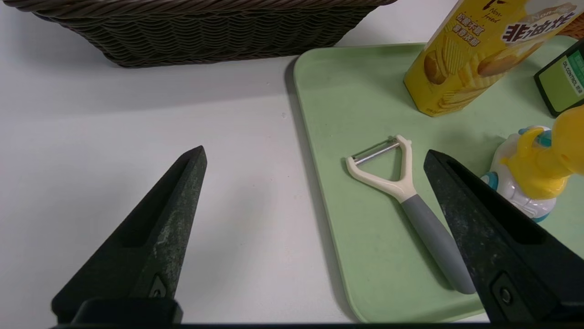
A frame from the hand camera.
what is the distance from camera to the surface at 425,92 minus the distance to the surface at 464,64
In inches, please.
Around 2.0 in
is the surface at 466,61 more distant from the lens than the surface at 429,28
No
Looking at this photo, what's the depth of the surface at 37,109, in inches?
Around 10.2 in
